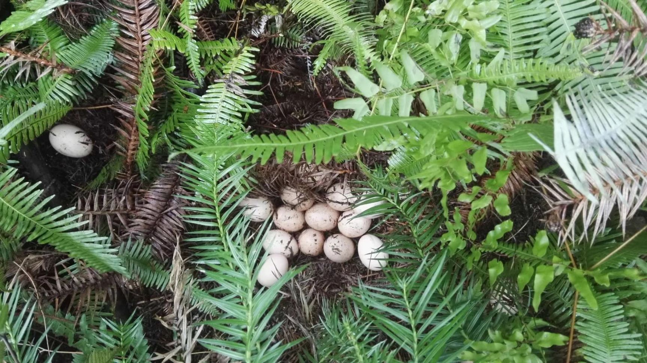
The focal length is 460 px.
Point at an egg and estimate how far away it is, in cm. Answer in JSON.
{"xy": [70, 141], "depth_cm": 53.6}
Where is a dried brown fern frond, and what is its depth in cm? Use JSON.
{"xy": [161, 213], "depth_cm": 51.5}
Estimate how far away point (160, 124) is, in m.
0.517
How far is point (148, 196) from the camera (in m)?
0.516
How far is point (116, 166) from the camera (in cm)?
53.2
